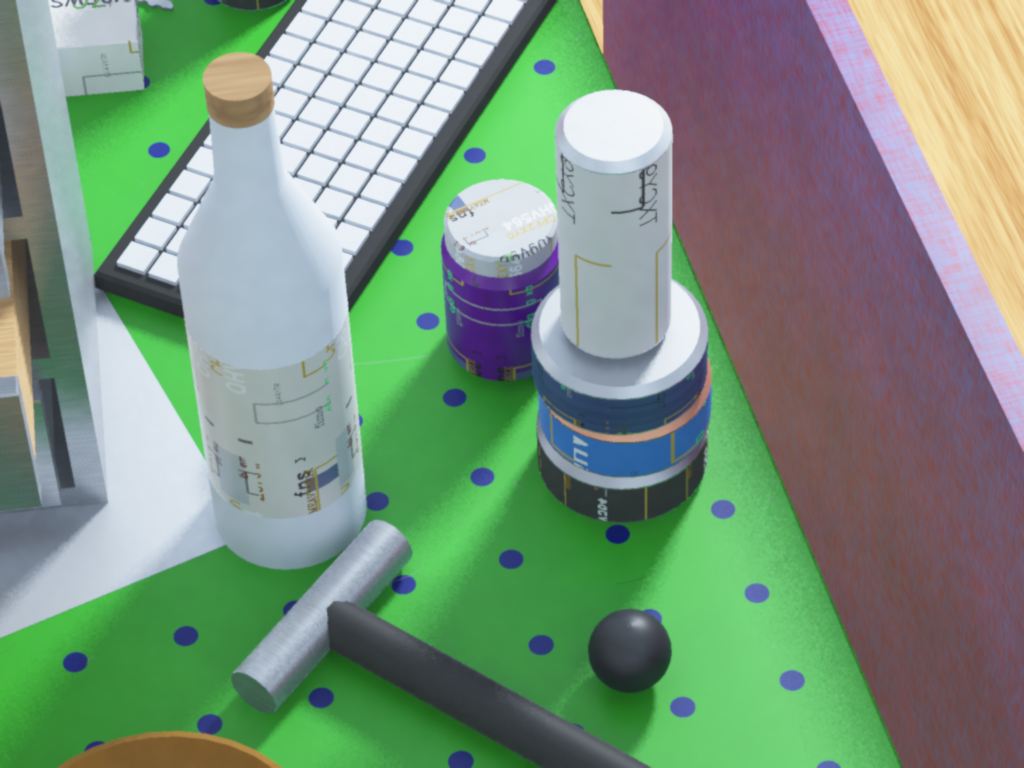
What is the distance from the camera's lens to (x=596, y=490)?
1760 mm

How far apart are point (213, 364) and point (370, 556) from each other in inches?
5.44

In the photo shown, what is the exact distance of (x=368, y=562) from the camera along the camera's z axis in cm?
173.8

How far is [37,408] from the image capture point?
172.1 centimetres

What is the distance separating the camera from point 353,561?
1737mm

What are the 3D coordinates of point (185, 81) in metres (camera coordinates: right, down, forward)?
(-0.181, -0.168, 1.994)

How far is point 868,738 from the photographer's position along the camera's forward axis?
169.2 centimetres

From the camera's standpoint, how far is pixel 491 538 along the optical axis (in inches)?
69.97

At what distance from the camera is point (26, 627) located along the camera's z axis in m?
1.750

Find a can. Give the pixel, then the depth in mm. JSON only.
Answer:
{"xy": [614, 222], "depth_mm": 1635}

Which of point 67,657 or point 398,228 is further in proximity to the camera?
point 398,228

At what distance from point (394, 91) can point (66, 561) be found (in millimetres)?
345

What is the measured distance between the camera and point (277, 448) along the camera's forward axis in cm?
169.8

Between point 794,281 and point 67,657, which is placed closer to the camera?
point 67,657

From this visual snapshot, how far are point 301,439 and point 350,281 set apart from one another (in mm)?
194

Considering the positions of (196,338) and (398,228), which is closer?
(196,338)

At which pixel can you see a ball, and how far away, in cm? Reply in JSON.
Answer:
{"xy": [629, 650], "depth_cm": 168.5}

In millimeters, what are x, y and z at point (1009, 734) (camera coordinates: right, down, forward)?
(246, 173, 1777)

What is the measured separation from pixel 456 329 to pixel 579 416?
0.129m
